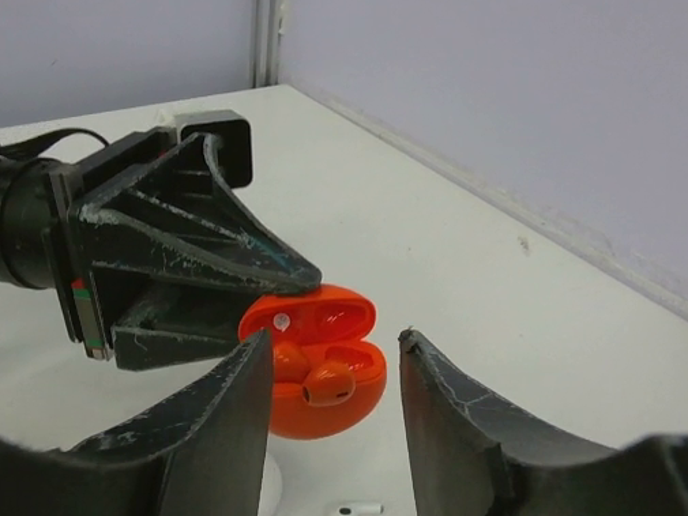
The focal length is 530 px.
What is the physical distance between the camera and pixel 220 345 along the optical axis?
7.50 inches

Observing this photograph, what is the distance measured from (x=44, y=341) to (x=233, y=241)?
232 mm

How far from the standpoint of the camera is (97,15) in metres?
0.628

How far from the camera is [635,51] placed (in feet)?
1.471

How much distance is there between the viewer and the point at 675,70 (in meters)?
0.431

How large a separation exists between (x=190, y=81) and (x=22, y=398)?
0.545 meters

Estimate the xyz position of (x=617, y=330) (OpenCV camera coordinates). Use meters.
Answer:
(0.233, 0.062, 0.449)

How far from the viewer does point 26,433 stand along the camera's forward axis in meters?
0.295

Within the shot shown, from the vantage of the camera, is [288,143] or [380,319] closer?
[380,319]

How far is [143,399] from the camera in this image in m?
0.326

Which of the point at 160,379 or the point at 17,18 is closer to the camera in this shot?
the point at 160,379

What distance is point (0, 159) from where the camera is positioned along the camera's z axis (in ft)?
0.737

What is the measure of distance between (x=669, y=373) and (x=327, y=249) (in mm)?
297

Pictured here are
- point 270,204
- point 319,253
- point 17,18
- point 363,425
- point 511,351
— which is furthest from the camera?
point 17,18

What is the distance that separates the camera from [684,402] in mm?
392

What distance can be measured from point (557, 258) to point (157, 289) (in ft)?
1.397

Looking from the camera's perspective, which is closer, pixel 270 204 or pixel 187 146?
pixel 187 146

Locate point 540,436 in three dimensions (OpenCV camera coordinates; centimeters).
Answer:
(2.8, 2.5, 7.4)

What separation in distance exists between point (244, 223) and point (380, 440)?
18.6 cm

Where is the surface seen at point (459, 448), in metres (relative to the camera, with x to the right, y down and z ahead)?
(0.016, 0.027, 0.074)

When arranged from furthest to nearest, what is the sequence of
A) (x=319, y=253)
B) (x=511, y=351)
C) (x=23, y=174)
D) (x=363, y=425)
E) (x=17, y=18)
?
(x=17, y=18) > (x=319, y=253) > (x=511, y=351) > (x=363, y=425) > (x=23, y=174)

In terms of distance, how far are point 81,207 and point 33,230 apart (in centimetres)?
4.9

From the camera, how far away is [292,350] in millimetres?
171
